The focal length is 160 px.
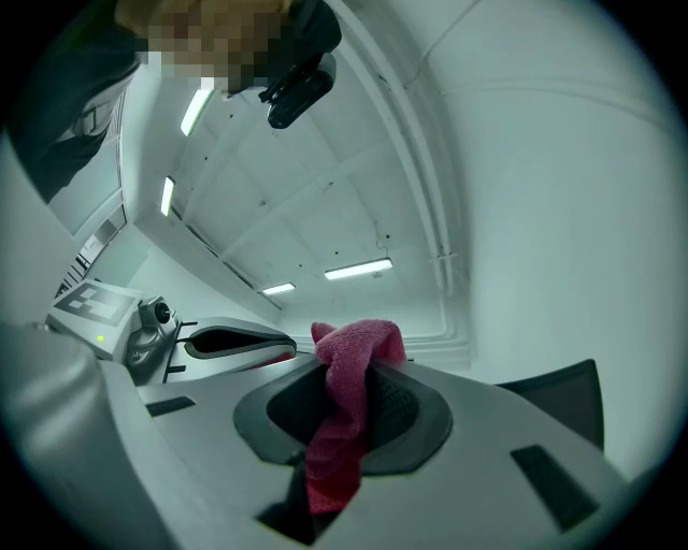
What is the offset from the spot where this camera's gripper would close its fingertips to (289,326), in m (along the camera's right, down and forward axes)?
(-1.657, 1.435, 4.516)

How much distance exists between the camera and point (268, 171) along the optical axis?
2.033 meters

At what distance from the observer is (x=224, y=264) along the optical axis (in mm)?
3933

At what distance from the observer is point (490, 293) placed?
128.1 centimetres

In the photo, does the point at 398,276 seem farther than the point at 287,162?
Yes

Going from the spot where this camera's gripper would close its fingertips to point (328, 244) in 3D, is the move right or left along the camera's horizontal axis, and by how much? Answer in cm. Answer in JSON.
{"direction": "left", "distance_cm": 30.3}

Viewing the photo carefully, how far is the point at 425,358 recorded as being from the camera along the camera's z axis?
2518 mm

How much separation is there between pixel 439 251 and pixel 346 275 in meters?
1.401

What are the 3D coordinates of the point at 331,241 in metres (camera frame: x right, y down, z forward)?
(-0.245, -0.629, 2.862)

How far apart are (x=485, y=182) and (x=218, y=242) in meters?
4.915

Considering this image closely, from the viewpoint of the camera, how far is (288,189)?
2.233 meters

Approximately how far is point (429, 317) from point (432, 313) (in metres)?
0.102

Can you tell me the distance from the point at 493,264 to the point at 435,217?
0.789 meters

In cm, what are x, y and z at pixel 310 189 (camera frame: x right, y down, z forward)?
(-50.9, -125.5, 216.4)

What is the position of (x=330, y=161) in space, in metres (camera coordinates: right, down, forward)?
(-0.190, -1.470, 1.830)

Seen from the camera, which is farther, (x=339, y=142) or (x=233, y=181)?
(x=233, y=181)

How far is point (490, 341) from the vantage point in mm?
1360

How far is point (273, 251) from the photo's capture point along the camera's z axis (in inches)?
132.50

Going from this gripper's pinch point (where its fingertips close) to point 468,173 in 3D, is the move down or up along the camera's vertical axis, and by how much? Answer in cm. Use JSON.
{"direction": "up", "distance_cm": 91.4}

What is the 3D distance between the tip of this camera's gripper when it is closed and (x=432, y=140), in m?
2.143

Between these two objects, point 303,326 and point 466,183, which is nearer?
point 466,183

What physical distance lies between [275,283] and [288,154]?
3313 millimetres

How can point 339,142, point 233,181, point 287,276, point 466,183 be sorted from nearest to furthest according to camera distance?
point 466,183, point 339,142, point 233,181, point 287,276

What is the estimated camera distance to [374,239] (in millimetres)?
2629

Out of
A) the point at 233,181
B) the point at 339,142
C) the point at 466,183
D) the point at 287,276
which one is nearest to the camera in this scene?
the point at 466,183

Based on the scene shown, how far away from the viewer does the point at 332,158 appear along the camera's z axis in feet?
5.872

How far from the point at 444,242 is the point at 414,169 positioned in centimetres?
95.1
